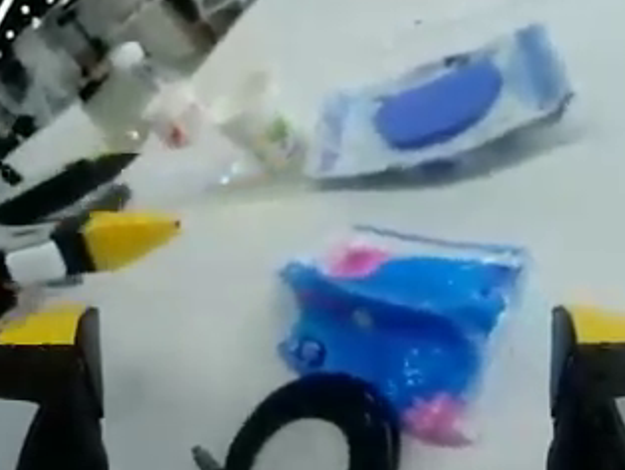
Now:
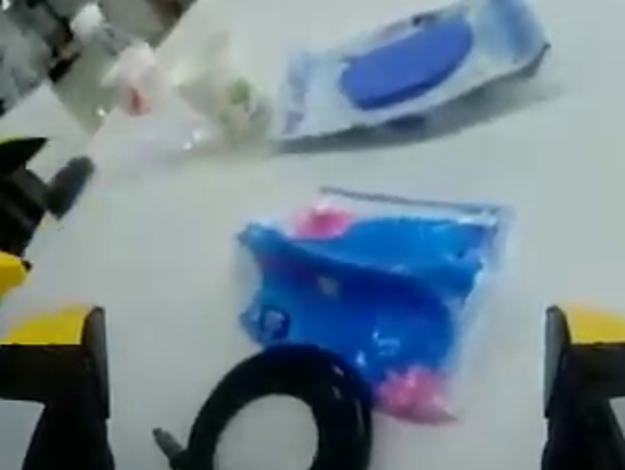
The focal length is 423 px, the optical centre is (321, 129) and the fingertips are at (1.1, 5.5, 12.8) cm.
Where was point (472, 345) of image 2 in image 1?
[493, 376]
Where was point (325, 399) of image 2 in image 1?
[357, 423]
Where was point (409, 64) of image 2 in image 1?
[440, 107]
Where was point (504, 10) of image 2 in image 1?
[531, 56]
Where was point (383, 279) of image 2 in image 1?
[412, 315]
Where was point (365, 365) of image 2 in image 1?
[394, 393]
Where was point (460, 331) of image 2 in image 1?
[483, 363]
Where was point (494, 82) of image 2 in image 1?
[521, 128]
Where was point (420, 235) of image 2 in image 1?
[448, 275]
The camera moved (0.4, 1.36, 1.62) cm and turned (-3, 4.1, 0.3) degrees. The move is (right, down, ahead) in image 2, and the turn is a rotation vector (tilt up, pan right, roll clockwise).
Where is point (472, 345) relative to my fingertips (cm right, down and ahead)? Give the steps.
Same point in image 1: (493, 376)
Lens distortion: too large to triangulate
Estimated depth ≈ 15.7 cm
Right of the camera ≈ 6.5 cm
Down from the camera ≈ 9.3 cm
Offset = (right, down, depth) − fingertips = (6.5, 9.3, 15.7) − (1.1, 5.5, 12.8) = (5.4, 3.8, 2.9) cm
Between the fingers? no
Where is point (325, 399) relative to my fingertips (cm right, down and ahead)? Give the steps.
Same point in image 1: (357, 423)
Lens distortion: too large to triangulate
Estimated depth ≈ 16.4 cm
Right of the camera ≈ 0.2 cm
Down from the camera ≈ 12.2 cm
Offset = (right, down, depth) − fingertips = (0.2, 12.2, 16.4) − (1.1, 5.5, 12.8) = (-0.9, 6.7, 3.6) cm
Between the fingers? no
